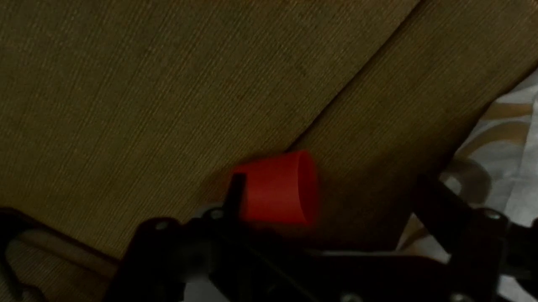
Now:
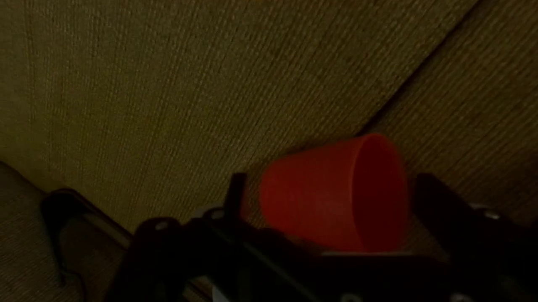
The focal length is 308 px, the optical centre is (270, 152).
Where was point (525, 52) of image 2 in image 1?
[372, 107]
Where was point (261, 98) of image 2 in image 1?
[227, 126]
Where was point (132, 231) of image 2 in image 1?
[84, 240]
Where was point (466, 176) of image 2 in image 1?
[348, 171]
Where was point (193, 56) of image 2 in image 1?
[175, 95]
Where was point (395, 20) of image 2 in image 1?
[313, 85]
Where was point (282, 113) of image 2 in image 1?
[240, 136]
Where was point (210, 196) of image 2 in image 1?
[176, 199]
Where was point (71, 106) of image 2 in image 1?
[31, 128]
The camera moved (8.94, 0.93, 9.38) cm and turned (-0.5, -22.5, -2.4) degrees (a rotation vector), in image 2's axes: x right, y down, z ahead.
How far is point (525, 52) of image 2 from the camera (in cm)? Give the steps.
Same point in image 1: (372, 107)
Lens distortion: small
With the camera's turn undone = (372, 107) rotated by (0.5, 22.5, 2.4) degrees = (539, 101)
Disparity in y = 101 - 52 = 49 px
Pixels from centre = 101 - 152 = -51 px
Depth = (focal length * move down - pixels from centre * move ahead) / disparity = (308 * 0.93 - (-51) * 9.38) / 49 = (286.44 - (-478.38)) / 49 = 764.82 / 49 = 15.6 cm
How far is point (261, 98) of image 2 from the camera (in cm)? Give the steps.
Same point in image 1: (227, 126)
Lens distortion: small
With the camera's turn undone = (227, 126) rotated by (0.5, 22.5, 2.4) degrees = (351, 123)
Disparity in x = 351 - 261 = 90 px
Pixels from centre = 351 - 270 = 81 px
Depth = (focal length * move right - pixels from centre * move ahead) / disparity = (308 * 8.94 - 81 * 9.38) / 90 = (2753.52 - 759.78) / 90 = 1993.74 / 90 = 22.2 cm
